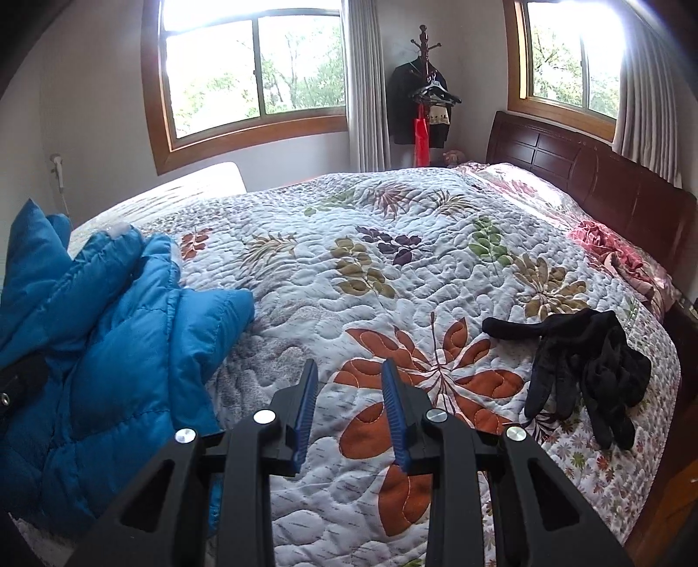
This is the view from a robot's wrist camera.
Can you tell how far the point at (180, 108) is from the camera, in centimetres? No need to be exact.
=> Around 125 centimetres.
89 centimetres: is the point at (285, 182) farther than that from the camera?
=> yes
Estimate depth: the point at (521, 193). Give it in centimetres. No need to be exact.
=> 137 centimetres, roughly.
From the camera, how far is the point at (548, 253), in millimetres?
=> 306 millimetres.
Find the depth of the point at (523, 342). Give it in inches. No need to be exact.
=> Somewhere near 8 inches.
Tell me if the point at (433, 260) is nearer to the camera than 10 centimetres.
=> no
